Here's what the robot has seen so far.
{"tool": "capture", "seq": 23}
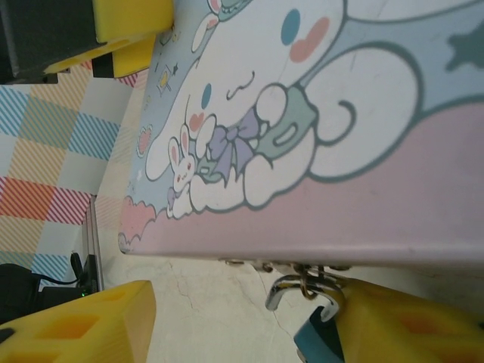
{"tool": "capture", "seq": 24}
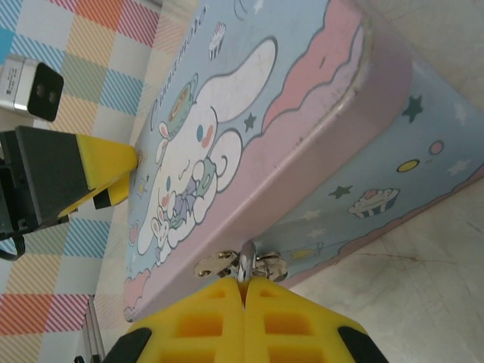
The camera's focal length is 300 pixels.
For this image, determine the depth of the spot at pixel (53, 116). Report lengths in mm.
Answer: ~256 millimeters
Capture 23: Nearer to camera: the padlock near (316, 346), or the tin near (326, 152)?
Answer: the tin
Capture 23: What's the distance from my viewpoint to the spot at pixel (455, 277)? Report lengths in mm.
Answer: ~90 millimeters
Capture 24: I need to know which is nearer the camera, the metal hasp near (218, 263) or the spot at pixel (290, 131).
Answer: the spot at pixel (290, 131)
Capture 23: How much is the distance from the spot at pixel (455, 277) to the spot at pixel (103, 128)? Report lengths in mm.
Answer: ~675 millimeters
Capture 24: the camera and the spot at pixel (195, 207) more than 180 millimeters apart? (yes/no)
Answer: no
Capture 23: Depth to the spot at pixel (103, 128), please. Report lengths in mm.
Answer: ~643 millimeters
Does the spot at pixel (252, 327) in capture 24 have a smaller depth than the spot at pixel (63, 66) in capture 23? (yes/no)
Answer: yes
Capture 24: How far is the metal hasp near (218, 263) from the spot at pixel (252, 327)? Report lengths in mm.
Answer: ~45 millimeters
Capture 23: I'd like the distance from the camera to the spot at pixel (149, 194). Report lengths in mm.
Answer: ~106 millimeters
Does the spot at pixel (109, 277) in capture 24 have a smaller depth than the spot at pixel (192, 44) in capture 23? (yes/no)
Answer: no
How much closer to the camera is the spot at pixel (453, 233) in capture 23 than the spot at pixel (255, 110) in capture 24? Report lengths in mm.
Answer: 57 millimeters
